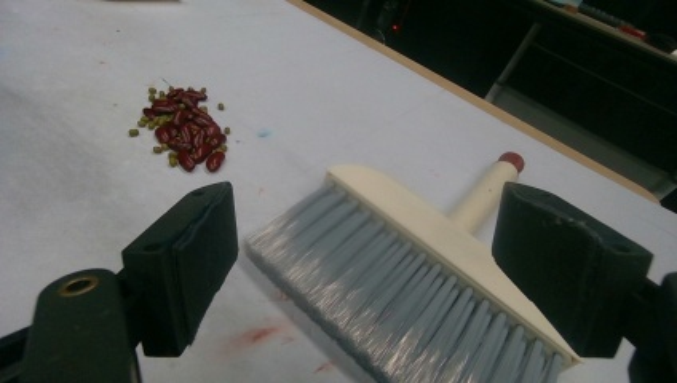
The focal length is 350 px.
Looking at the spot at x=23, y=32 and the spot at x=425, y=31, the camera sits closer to the spot at x=23, y=32.
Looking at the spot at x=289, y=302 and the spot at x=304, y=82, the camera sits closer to the spot at x=289, y=302.
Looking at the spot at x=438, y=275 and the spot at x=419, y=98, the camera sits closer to the spot at x=438, y=275.
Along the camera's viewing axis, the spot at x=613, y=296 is 6.5 cm out.
